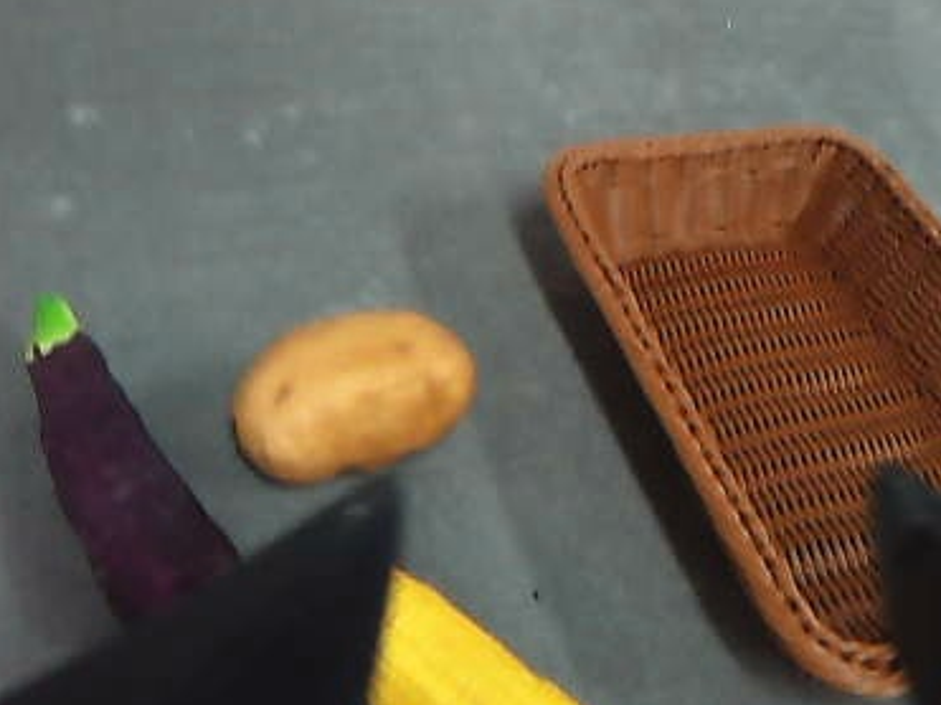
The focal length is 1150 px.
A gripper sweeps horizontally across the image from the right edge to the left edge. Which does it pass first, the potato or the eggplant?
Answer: the potato
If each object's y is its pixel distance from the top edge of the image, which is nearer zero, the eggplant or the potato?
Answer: the potato
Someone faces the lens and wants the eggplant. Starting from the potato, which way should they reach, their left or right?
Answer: right
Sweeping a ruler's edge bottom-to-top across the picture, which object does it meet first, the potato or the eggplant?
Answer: the eggplant
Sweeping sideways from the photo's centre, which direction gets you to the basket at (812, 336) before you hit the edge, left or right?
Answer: right
